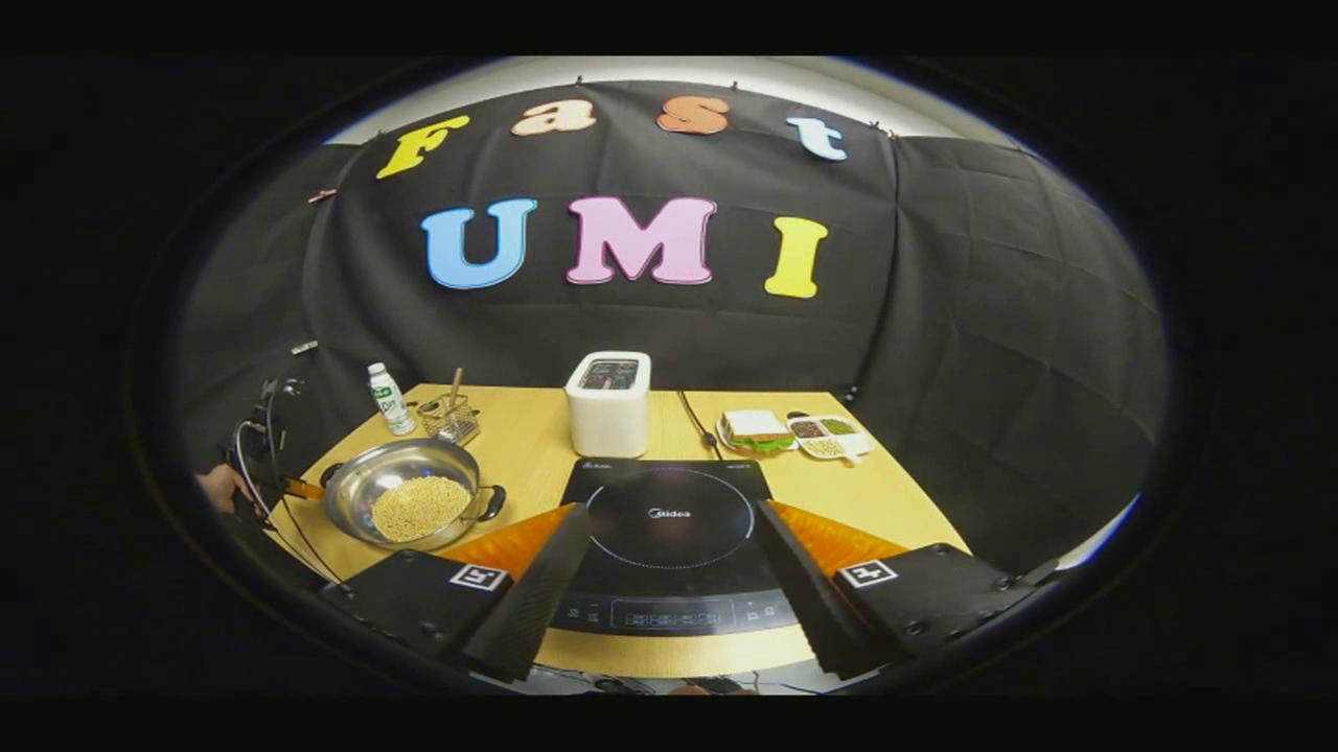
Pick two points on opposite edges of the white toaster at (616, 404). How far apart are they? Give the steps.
Actual size ≈ 11.7 cm
Edge pixels: (569, 404), (649, 404)
Apparent size = 649 − 569 = 80 px
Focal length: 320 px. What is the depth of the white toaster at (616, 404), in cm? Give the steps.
Depth = focal length × actual size ÷ apparent size = 320 × 11.7 ÷ 80 = 46.8 cm
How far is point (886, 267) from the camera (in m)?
0.690
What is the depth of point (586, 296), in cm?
71.5
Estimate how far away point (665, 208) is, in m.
0.596
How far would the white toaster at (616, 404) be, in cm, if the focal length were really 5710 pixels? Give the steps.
Depth = focal length × actual size ÷ apparent size = 5710 × 11.7 ÷ 80 = 835.1 cm
